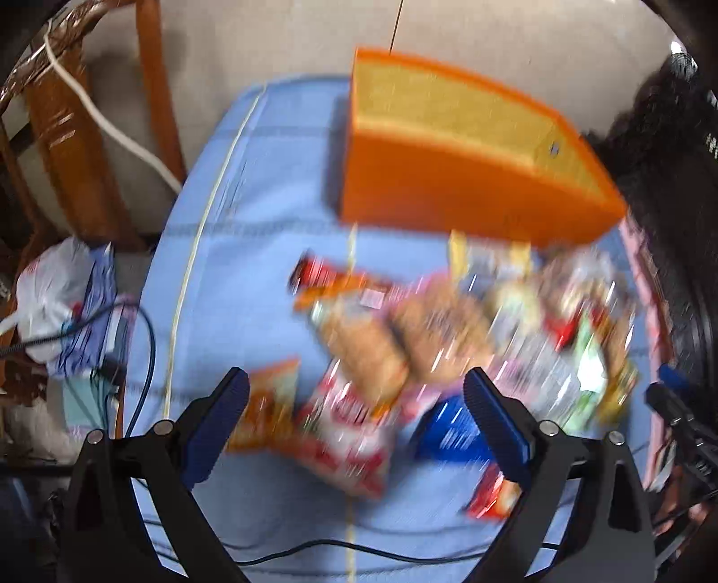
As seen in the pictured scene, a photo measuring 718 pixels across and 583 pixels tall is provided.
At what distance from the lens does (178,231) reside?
9.31 inches

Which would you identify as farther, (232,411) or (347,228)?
(347,228)

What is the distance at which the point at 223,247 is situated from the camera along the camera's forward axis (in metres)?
0.236

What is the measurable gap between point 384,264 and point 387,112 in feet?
0.807

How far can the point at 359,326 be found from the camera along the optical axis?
191mm

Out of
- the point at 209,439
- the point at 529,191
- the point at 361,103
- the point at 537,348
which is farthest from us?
the point at 361,103

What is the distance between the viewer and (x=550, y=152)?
1.032 ft

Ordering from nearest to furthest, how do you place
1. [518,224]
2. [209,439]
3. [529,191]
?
1. [209,439]
2. [529,191]
3. [518,224]

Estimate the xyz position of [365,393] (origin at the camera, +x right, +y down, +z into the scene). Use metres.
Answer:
(0.007, 0.065, 0.174)

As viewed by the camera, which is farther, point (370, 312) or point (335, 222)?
point (335, 222)

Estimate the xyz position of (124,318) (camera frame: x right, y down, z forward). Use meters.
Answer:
(-0.490, 0.050, 0.435)

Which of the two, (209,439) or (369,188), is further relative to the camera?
(369,188)

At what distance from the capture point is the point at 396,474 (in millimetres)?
182

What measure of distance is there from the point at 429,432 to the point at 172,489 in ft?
0.571

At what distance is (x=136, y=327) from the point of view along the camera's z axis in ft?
0.644

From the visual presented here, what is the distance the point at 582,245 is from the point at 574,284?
123 millimetres

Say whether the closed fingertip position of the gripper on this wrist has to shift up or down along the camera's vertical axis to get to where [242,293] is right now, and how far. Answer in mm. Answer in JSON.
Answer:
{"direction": "up", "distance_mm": 37}

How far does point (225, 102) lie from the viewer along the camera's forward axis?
1.233 feet

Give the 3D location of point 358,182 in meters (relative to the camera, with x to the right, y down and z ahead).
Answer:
(0.003, -0.087, 0.202)

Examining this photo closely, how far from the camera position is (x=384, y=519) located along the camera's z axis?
6.51 inches

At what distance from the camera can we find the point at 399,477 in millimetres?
181

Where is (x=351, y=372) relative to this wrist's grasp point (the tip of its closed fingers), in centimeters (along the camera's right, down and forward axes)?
(-0.2, 1.7, 5.1)

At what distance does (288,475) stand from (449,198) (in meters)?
0.257

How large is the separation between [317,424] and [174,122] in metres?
0.405

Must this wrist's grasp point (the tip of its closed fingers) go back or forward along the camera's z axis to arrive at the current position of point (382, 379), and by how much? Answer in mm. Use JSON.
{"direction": "forward", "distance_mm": 42}

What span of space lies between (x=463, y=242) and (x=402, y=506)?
0.250 m

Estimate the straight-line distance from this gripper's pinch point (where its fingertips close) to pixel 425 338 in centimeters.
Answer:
6.5
